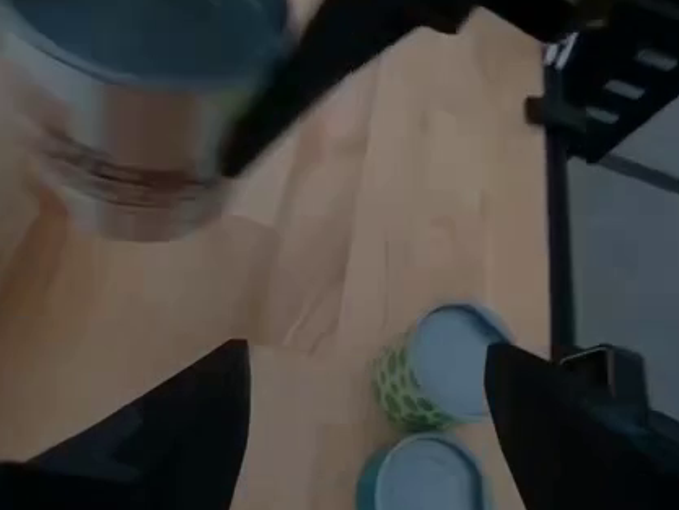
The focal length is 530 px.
- Width across the green-dotted can seen at column 429, row 369, please. A rough figure will do. Say it as you would aloud.
- six centimetres
- How long is the green-dotted can seen at column 429, row 369 from one end to the other? A rough figure will do. Say it as you would aloud.
- eight centimetres
- What's the depth of the green-dotted can seen at column 429, row 369 in this frame? A rough figure will do. Say it as you would aloud.
- twenty-seven centimetres
